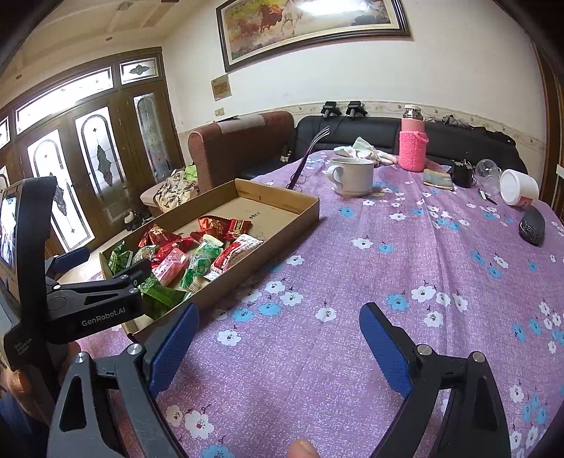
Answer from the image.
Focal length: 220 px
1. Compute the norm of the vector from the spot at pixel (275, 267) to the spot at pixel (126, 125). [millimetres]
3284
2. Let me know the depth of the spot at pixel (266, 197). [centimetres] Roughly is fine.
40
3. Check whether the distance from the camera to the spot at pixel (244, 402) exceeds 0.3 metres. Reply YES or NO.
NO
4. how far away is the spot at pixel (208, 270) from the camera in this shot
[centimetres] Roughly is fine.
24
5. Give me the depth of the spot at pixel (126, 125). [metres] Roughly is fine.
2.12
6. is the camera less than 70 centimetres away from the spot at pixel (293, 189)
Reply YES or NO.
YES
